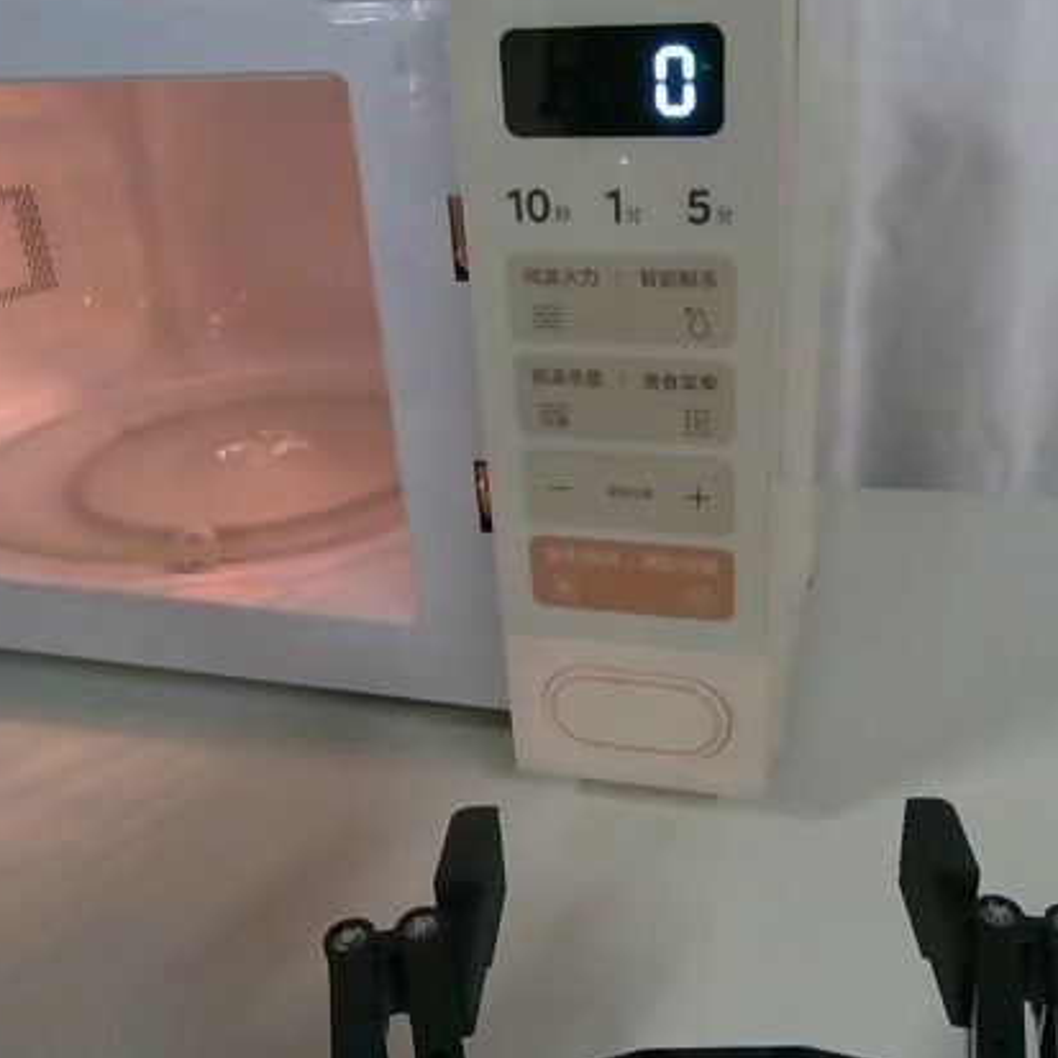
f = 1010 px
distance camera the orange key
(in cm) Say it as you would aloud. Twenty-nine centimetres.
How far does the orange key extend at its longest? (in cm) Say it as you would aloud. Six centimetres.
